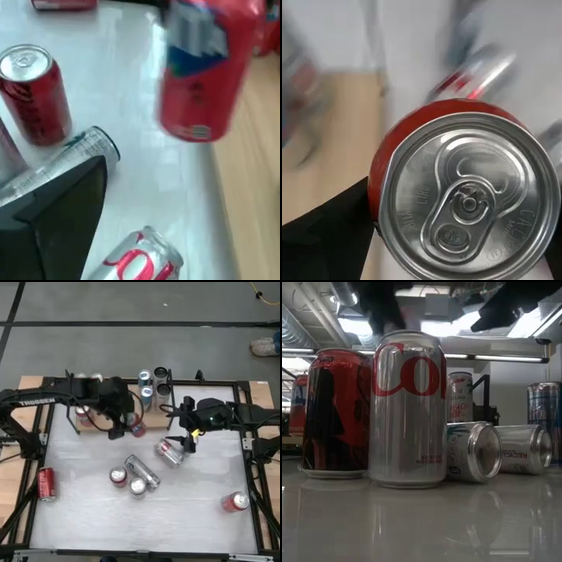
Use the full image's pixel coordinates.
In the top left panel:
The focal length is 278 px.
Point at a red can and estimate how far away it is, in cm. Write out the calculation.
Pixel: (29, 92)
Opposite edges: (9, 108), (62, 80)
Span in pixels = sqrt((62 - 9)^2 + (108 - 80)^2) = 60 px
Physical span ≈ 6.4 cm
Depth = focal length * physical span / span in pixels = 278 * 6.4 / 60 = 29.7 cm
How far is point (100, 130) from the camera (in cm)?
33.0
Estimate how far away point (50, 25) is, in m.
0.497
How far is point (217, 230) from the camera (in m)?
0.343
